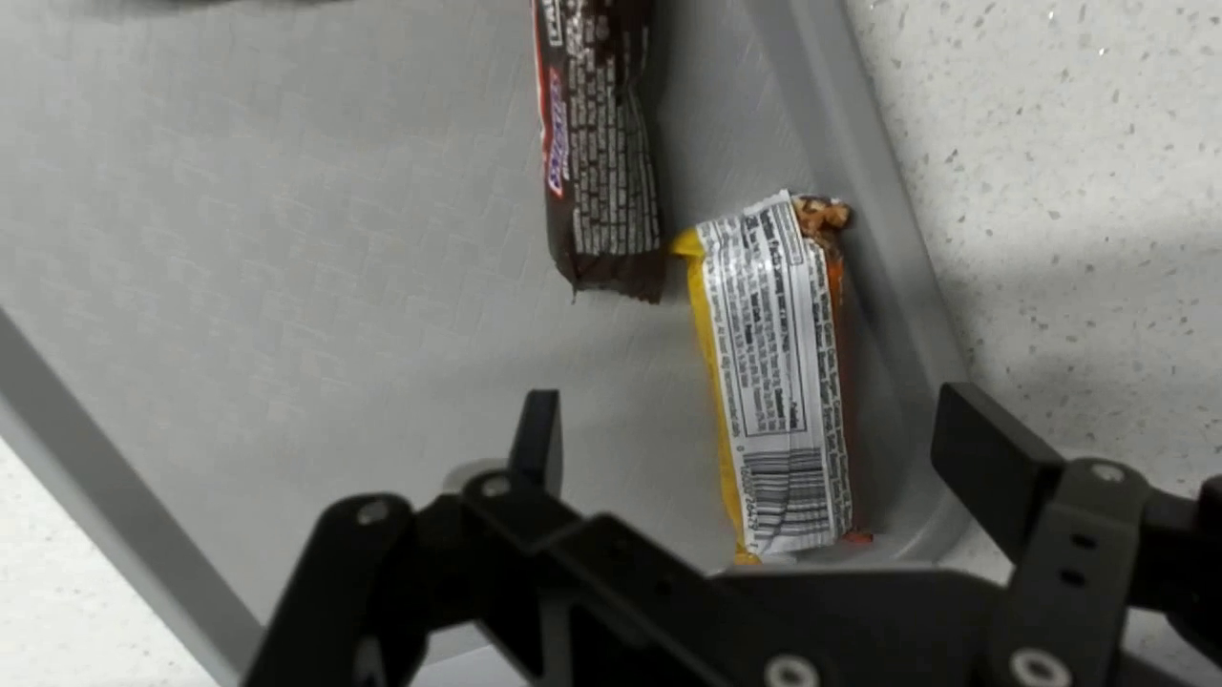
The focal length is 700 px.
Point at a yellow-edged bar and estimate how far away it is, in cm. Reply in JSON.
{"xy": [774, 382], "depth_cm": 20.1}
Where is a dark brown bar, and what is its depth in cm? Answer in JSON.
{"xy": [605, 172], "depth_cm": 17.8}
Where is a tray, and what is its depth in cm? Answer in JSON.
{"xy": [362, 287], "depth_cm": 22.8}
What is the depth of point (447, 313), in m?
0.229
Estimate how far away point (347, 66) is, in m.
0.203
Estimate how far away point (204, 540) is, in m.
0.274
